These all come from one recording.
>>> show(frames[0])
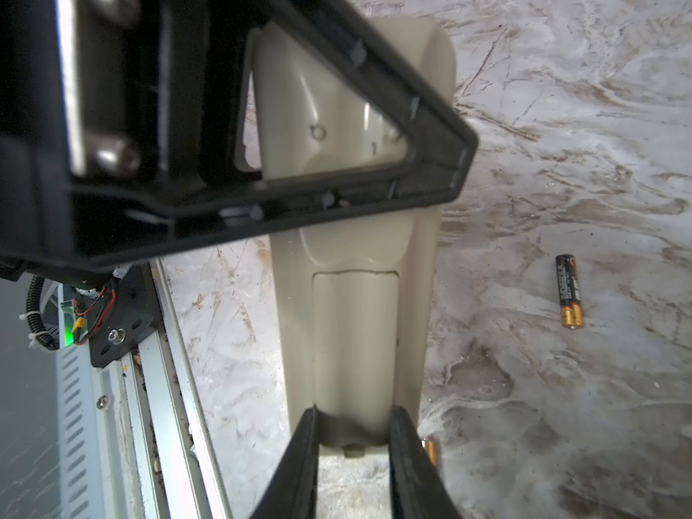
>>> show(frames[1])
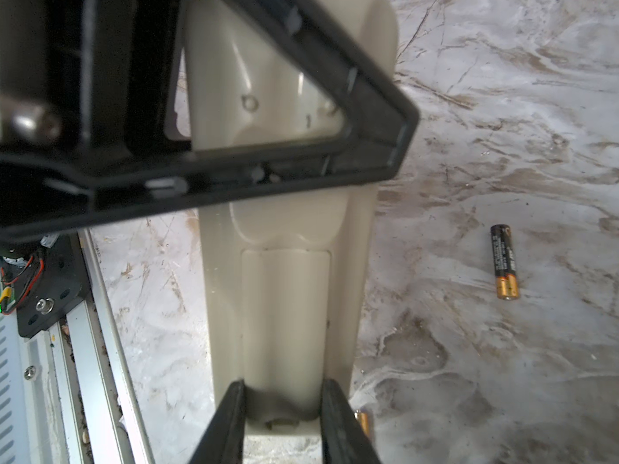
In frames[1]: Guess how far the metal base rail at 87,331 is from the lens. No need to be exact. 0.24 meters
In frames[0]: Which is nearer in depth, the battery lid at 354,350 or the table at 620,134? The battery lid
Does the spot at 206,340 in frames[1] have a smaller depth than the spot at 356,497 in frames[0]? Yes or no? No
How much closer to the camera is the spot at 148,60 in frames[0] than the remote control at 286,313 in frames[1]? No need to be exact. 0.03 meters
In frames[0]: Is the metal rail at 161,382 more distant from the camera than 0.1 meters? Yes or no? Yes
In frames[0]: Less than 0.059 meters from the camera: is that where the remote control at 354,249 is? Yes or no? No
